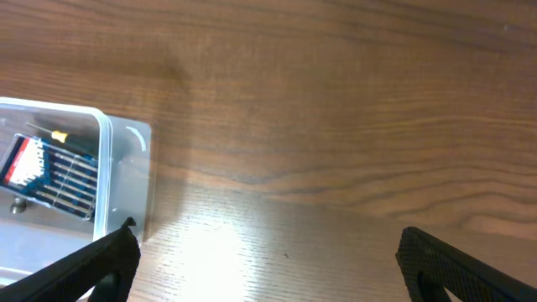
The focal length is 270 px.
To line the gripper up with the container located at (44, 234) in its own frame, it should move 0.311 m to the left and 0.192 m down.
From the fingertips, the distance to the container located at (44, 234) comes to 0.426 m.
